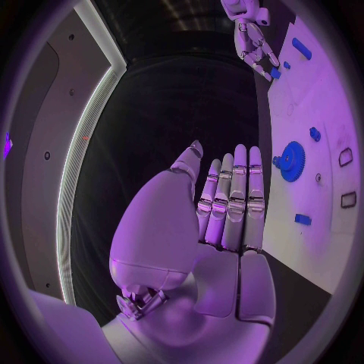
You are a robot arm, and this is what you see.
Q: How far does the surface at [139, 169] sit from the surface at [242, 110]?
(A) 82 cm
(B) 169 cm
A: (A) 82 cm
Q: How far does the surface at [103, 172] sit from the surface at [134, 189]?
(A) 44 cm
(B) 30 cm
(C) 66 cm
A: (A) 44 cm
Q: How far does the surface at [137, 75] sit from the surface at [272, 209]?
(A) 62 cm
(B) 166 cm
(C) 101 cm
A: (B) 166 cm
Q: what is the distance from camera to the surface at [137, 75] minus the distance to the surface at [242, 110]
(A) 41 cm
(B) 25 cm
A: (A) 41 cm
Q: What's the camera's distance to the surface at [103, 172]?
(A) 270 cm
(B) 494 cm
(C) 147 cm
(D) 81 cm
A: (D) 81 cm
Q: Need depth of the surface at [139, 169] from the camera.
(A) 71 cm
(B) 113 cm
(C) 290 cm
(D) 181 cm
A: (A) 71 cm
